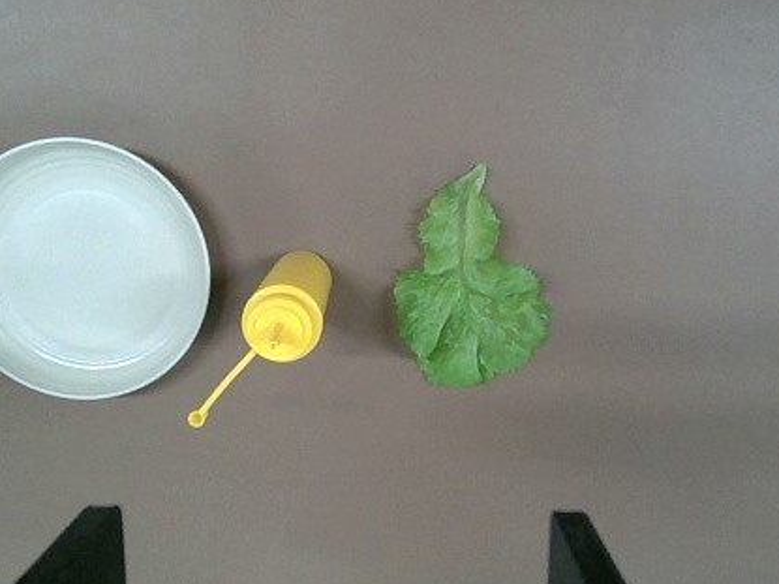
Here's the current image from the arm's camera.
Give the pixel coordinates of a lettuce leaf. Answer: (468, 290)
